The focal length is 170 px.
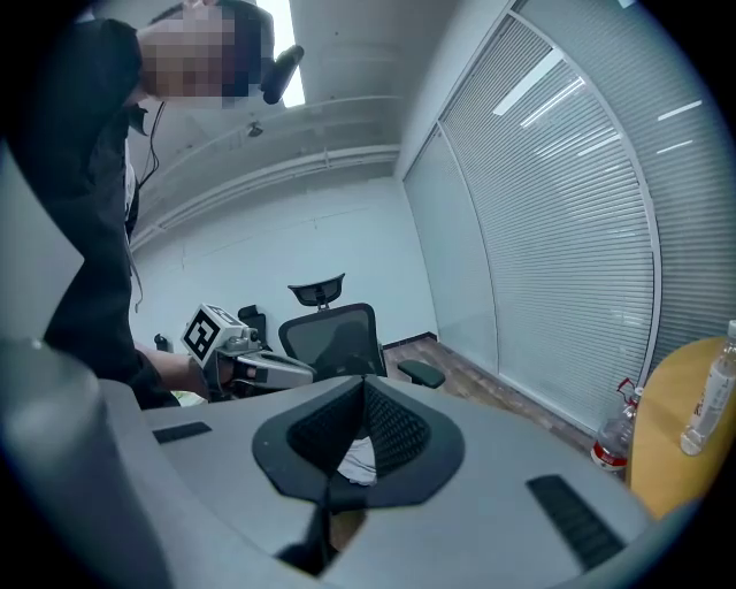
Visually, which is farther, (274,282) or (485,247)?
(274,282)

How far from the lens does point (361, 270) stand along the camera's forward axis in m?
2.436

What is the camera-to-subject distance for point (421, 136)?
1492mm

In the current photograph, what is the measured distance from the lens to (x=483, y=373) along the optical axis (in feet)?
4.673

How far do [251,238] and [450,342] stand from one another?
3213 mm

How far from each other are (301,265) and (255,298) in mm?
875

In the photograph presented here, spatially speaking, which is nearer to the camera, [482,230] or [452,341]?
[482,230]

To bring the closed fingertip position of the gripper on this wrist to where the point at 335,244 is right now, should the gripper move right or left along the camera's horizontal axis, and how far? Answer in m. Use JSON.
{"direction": "left", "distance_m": 0.466}

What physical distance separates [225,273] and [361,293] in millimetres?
2178

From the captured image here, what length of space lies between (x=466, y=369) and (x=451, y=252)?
1239mm

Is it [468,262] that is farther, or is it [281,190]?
[281,190]

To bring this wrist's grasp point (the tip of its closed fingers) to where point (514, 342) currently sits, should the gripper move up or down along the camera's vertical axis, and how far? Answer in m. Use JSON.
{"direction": "down", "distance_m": 0.339}

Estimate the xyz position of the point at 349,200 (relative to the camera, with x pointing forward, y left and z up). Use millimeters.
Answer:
(2393, 287, 1342)

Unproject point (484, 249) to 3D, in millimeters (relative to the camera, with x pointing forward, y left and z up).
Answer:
(1234, -939, 344)

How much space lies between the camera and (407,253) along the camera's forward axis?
244.9 centimetres

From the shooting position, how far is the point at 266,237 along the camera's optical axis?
7.642 feet

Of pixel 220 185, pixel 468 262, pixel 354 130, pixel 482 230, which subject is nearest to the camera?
pixel 482 230

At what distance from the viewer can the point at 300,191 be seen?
92.13 inches

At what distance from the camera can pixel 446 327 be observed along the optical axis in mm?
2128

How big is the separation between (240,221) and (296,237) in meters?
1.023

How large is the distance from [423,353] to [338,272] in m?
1.608

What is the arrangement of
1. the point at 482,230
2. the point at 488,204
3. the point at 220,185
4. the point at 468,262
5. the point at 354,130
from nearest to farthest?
the point at 488,204 → the point at 482,230 → the point at 468,262 → the point at 220,185 → the point at 354,130

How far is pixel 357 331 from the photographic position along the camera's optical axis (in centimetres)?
94.3

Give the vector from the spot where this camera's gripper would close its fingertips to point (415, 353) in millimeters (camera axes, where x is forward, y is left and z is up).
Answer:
(2123, -644, -786)

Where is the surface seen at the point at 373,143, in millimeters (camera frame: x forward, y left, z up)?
(2212, -73, 2295)

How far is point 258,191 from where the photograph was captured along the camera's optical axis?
2281 mm

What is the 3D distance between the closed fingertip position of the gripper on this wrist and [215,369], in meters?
0.198
